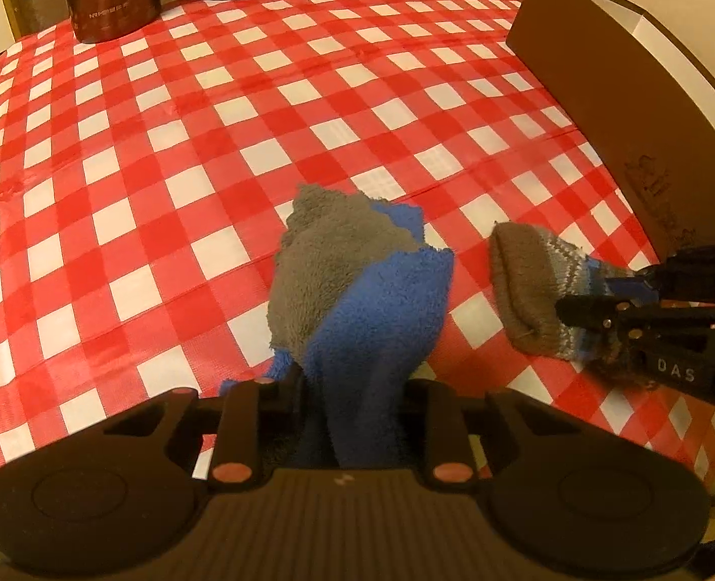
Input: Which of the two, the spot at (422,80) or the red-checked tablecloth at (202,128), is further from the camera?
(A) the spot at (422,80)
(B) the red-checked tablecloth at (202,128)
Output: A
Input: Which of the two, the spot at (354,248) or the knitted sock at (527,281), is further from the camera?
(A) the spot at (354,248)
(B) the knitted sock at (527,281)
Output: B
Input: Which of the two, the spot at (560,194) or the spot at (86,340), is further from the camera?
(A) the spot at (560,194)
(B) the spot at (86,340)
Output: A
